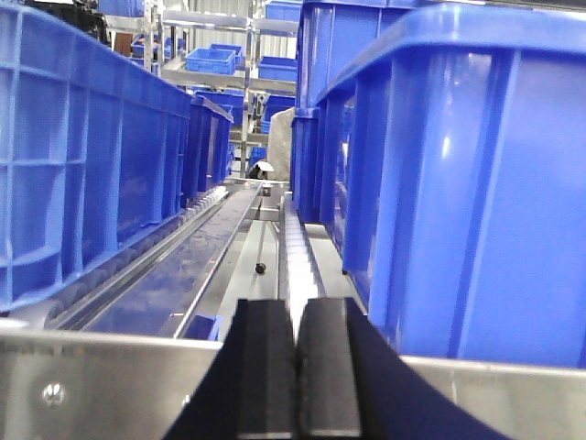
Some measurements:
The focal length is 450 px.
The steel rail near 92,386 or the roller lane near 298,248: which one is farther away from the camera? roller lane
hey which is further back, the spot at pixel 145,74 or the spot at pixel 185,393 spot at pixel 145,74
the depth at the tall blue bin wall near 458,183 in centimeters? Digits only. 20.5
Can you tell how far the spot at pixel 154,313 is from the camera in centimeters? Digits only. 30.4
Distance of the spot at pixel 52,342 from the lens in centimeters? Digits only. 21.7
